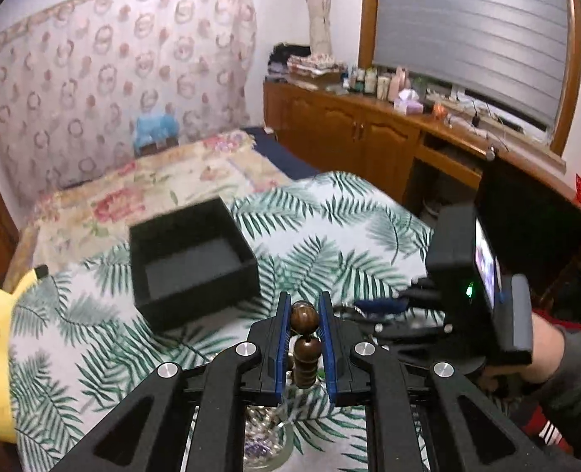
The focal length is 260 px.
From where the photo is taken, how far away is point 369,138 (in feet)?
4.388

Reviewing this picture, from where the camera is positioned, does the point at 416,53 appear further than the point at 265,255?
Yes

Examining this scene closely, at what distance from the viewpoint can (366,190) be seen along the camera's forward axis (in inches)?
17.51

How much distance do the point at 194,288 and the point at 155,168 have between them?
1161 mm

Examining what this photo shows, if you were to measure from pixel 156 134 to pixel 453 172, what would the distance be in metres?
1.946

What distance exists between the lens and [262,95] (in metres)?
2.052

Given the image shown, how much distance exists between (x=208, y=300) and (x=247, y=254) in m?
0.064

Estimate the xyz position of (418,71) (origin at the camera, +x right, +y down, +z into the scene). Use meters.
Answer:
(0.832, -1.104, 1.294)

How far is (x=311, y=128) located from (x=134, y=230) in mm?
1665

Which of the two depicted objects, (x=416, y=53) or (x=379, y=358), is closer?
(x=379, y=358)

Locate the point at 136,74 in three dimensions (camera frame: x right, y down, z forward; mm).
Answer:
(-1161, -1183, 1365)

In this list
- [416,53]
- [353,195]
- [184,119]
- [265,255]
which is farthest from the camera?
[184,119]

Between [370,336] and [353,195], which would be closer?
[370,336]

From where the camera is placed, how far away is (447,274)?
12.3cm

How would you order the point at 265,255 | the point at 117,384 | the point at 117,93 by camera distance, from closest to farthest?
1. the point at 117,384
2. the point at 265,255
3. the point at 117,93

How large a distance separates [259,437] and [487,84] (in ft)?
5.704

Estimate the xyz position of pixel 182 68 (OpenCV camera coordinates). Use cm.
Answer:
(-84.8, -127.7, 153.7)

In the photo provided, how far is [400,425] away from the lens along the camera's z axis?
0.140 ft

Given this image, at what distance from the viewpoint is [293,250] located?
332mm

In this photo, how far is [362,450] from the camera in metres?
0.155

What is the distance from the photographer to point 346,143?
1508 millimetres

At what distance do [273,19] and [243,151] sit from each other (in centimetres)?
144.4

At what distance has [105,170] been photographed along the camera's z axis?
159.7 centimetres
